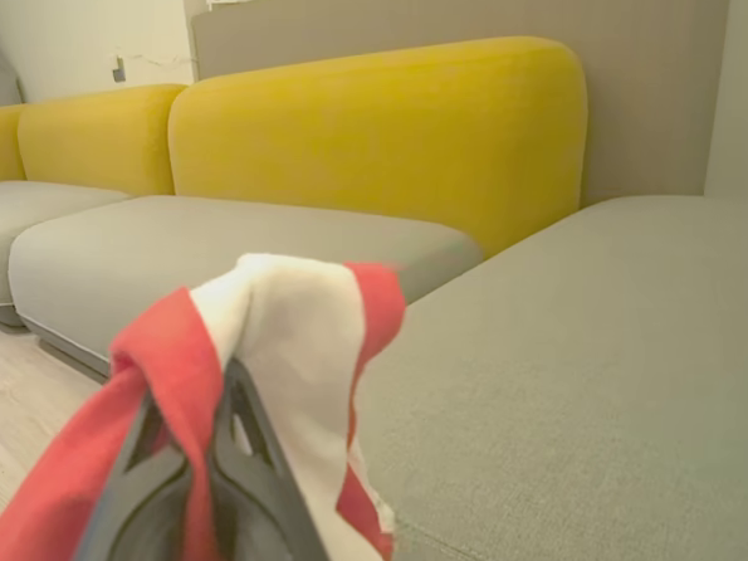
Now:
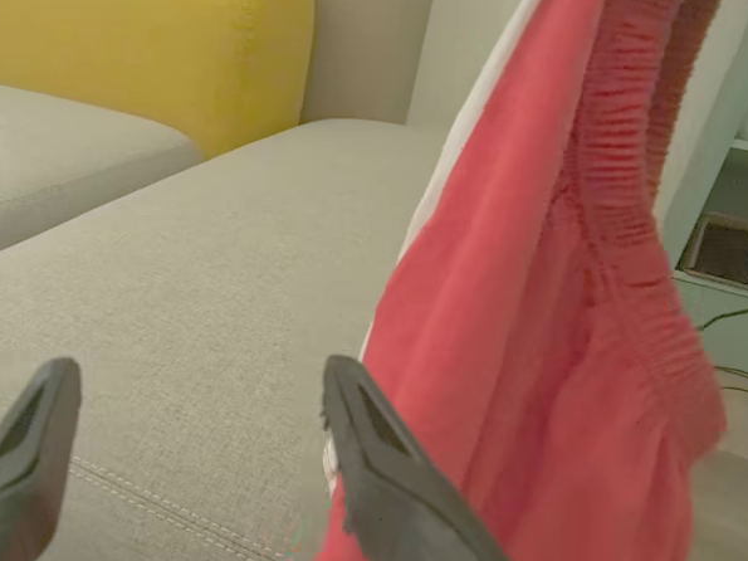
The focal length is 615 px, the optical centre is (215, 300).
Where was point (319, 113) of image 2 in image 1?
[601, 196]
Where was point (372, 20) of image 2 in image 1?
[654, 98]
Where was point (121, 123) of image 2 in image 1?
[399, 229]
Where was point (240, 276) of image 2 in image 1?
[561, 373]
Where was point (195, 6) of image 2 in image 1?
[464, 116]
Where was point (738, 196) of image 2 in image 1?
out of view
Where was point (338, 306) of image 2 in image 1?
[674, 402]
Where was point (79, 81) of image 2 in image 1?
[353, 193]
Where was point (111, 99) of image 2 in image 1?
[383, 207]
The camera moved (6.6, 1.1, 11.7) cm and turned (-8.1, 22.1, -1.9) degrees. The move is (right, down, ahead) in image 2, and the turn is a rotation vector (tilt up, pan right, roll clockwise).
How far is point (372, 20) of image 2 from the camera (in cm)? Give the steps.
Same point in image 1: (654, 98)
Lens distortion: too large to triangulate
Estimated depth ≈ 122.8 cm
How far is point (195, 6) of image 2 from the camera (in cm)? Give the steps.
Same point in image 1: (464, 116)
Lens distortion: small
Without the rotation = (464, 116) rotated by (8.1, -22.1, 1.9) degrees = (227, 39)
Shift in y = 39 − 6 = 33 px
Pixels from centre = 39 − 300 = -261 px
Depth = (focal length × move down − pixels from centre × move ahead) ÷ shift = (615 × 1.1 − (-261) × 11.7) ÷ 33 = (676.5 − (-3053.7)) ÷ 33 = 3730.2 ÷ 33 = 113.0 cm
